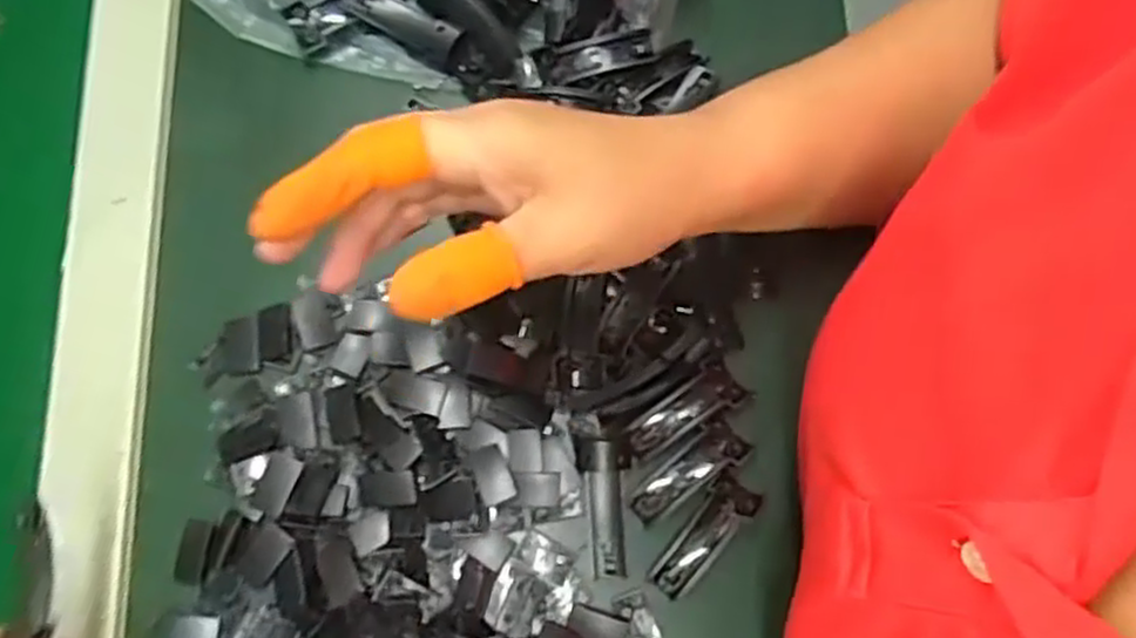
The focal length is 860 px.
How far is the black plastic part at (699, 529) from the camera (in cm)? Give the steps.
Edge pixels: (744, 486), (659, 588)
Physical span: about 5.8 cm
Span in pixels = sqrt((744 - 659)^2 + (588 - 486)^2) = 133 px
Distance = focal length * physical span / span in pixels = 860 * 5.8 / 133 = 37.5 cm
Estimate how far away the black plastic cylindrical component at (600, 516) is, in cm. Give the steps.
Edge pixels: (598, 438), (605, 577)
Physical span: about 6.1 cm
Span in pixels = sqrt((605 - 598)^2 + (577 - 438)^2) = 139 px
Distance = focal length * physical span / span in pixels = 860 * 6.1 / 139 = 37.7 cm
